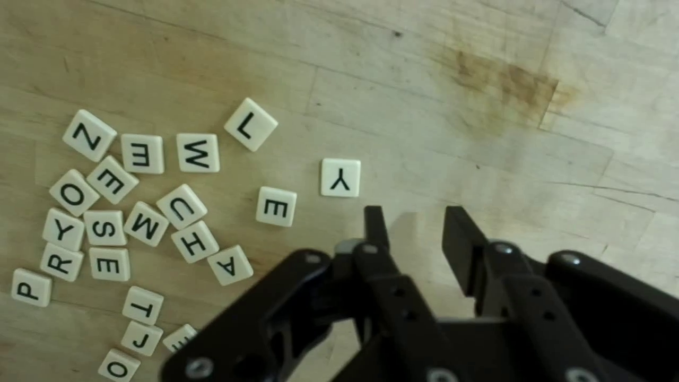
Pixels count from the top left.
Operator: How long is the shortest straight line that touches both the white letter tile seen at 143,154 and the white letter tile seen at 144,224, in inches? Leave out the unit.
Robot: 0.6
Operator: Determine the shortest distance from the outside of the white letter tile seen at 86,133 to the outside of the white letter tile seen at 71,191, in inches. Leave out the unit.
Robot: 0.4
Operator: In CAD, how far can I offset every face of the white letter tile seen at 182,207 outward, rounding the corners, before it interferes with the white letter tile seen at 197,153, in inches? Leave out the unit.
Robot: 0.3
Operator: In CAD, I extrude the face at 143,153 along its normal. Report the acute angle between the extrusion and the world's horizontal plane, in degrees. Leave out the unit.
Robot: 89
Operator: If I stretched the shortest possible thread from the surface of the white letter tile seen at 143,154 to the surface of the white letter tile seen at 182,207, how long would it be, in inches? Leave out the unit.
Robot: 0.4
